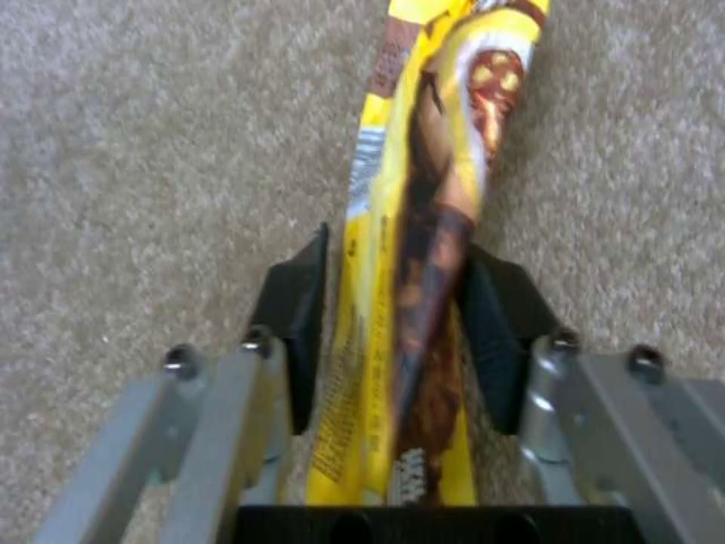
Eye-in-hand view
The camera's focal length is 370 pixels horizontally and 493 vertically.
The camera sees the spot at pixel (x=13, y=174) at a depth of 15.0 cm.
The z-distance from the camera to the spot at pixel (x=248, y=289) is 13.7 cm.
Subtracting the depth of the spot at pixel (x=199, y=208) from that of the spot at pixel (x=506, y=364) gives -5.6 cm.
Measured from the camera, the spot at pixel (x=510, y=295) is 9.5 cm away.
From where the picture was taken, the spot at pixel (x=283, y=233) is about 14.1 cm away.
